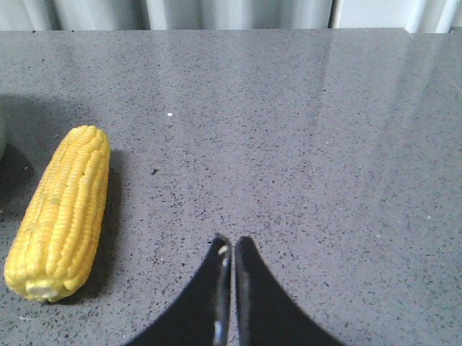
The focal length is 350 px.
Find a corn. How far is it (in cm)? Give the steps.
Pixel: (52, 254)
Edges: (31, 200), (99, 228)
Size in pixels = sqrt((99 - 31)^2 + (228 - 200)^2) = 74 px
Physical size ≈ 5.0 cm
Depth = focal length * physical size / size in pixels = 350 * 5.0 / 74 = 23.6 cm
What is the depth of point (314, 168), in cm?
33.7
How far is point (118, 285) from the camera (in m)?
0.246
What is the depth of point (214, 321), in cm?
6.8
